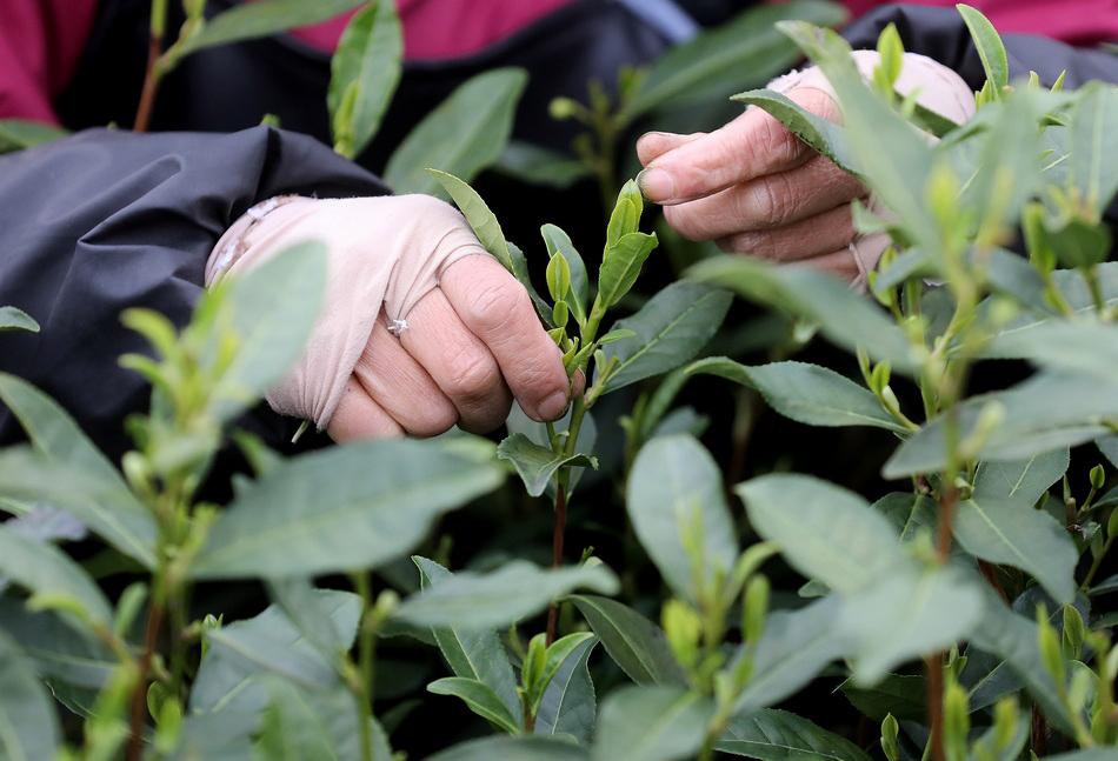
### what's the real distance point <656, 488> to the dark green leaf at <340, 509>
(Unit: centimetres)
7.7 centimeters

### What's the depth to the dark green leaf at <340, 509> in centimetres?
35.0 centimeters

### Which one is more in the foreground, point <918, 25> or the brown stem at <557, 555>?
the brown stem at <557, 555>

